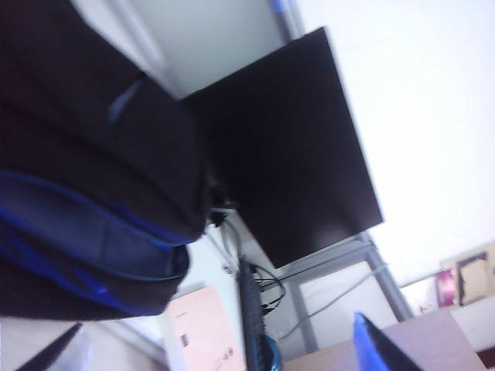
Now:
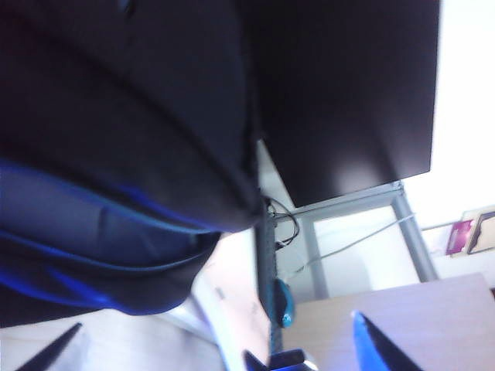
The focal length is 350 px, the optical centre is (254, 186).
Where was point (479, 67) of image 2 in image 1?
[402, 134]
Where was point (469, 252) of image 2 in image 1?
[461, 303]
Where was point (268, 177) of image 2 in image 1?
[249, 245]
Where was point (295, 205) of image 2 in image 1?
[275, 266]
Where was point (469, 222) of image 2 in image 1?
[449, 271]
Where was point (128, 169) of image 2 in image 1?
[115, 195]
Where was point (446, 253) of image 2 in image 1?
[439, 307]
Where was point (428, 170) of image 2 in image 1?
[382, 221]
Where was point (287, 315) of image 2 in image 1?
[275, 367]
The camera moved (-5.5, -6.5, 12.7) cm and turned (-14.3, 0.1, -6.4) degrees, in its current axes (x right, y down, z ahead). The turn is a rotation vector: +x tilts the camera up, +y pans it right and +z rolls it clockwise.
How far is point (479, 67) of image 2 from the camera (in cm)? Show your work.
Match in image 1: (402, 134)
Lens distortion: small
Without the rotation = (402, 134) rotated by (14.3, -0.1, 6.4) degrees = (421, 58)
Disparity in x = 421 - 479 = -58 px
Pixels from centre = 421 - 254 = 167 px
Depth = (focal length * move right - pixels from centre * move ahead) / disparity = (350 * (-5.5) - 167 * 12.7) / (-58) = (-1925 - 2120.9) / (-58) = -4045.9 / (-58) = 69.8 cm
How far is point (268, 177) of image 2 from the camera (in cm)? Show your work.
Match in image 1: (249, 245)
Lens distortion: small
Without the rotation = (249, 245) rotated by (14.3, -0.1, 6.4) degrees = (247, 156)
Disparity in x = 247 - 268 = -21 px
Pixels from centre = 247 - 254 = -7 px
Depth = (focal length * move right - pixels from centre * move ahead) / disparity = (350 * (-5.5) - (-7) * 12.7) / (-21) = (-1925 - (-88.9)) / (-21) = -1836.1 / (-21) = 87.4 cm
